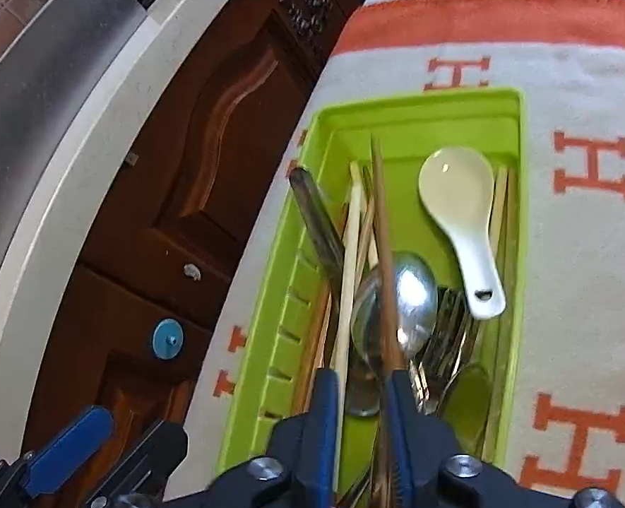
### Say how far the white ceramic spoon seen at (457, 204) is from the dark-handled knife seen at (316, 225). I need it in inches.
2.9 in

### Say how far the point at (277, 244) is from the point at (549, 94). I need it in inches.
7.5 in

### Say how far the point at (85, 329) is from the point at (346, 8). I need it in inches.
22.4 in

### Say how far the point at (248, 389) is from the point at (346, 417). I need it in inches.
1.9 in

